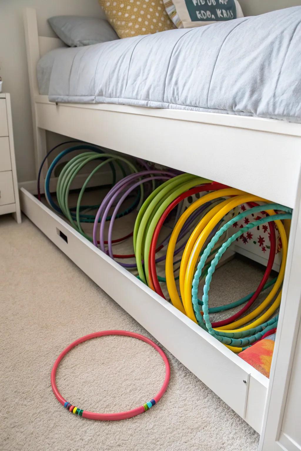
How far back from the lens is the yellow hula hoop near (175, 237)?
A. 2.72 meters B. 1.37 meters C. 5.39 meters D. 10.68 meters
A
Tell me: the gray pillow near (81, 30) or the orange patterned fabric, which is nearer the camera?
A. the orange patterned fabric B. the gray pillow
A
